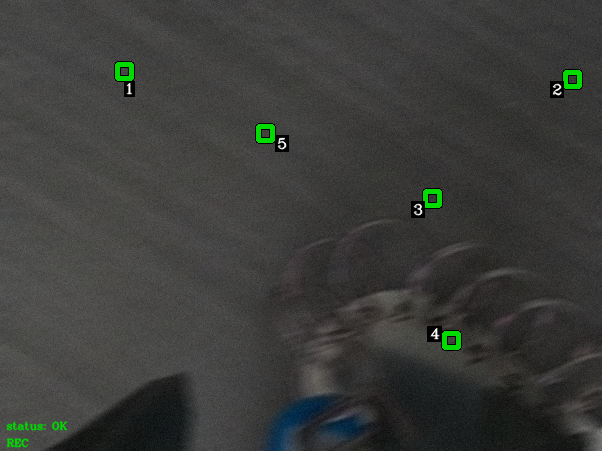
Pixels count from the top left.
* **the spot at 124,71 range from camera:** 202 mm
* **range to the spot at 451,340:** 182 mm
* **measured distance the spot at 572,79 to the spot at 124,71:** 104 mm
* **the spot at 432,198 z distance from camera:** 184 mm
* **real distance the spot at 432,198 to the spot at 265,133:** 42 mm
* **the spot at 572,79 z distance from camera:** 178 mm
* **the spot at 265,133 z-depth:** 193 mm
